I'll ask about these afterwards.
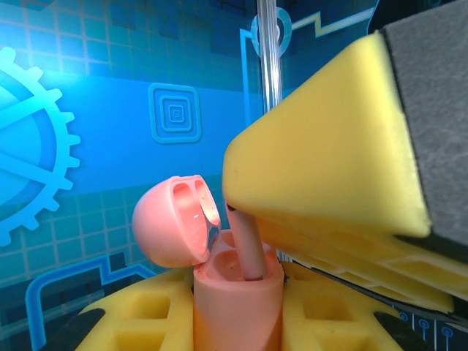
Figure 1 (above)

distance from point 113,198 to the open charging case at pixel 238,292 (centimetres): 47.5
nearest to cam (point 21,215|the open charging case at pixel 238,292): open charging case at pixel 238,292
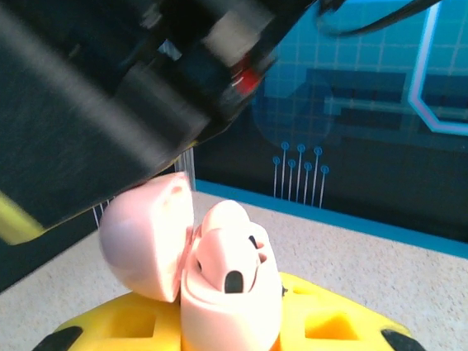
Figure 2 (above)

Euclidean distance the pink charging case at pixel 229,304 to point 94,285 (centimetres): 53.0
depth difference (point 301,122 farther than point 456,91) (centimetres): 14.5
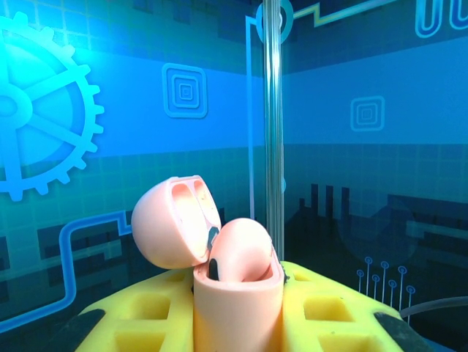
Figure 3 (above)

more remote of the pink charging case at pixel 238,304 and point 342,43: point 342,43
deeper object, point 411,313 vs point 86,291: point 411,313
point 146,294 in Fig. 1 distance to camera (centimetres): 7.0
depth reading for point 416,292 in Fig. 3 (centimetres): 61.2
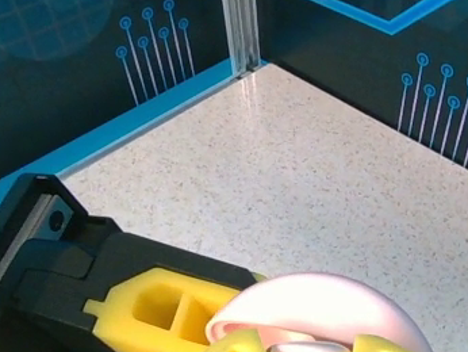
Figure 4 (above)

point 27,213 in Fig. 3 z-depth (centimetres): 45.4
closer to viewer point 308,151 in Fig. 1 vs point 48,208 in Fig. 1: point 308,151 in Fig. 1
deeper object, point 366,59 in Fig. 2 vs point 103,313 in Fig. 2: point 366,59 in Fig. 2
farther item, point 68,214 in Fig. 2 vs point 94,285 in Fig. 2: point 94,285 in Fig. 2
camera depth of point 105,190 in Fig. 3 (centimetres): 53.6
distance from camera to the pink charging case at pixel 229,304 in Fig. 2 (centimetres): 6.4
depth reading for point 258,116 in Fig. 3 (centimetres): 79.9
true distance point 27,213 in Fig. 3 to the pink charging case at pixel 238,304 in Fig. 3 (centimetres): 52.0
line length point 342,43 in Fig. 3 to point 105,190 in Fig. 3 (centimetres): 61.1
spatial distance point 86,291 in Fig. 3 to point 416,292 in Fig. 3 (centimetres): 67.6
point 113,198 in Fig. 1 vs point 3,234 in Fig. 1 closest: point 3,234 in Fig. 1
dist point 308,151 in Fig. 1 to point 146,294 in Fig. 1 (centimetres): 5.4
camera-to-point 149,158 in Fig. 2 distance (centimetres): 6.9
